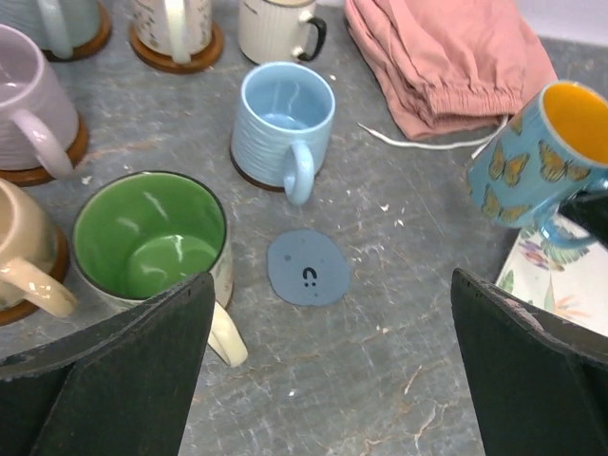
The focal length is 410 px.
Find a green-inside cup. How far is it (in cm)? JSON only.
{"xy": [149, 232], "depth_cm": 36.0}
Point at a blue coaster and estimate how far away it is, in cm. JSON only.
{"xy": [308, 268], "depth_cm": 42.1}
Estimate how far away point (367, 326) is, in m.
0.412
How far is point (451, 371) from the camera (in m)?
0.412
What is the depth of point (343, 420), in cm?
36.7
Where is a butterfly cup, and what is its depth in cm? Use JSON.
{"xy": [557, 151], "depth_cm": 30.3}
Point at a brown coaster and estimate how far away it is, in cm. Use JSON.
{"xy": [26, 178], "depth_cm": 38.2}
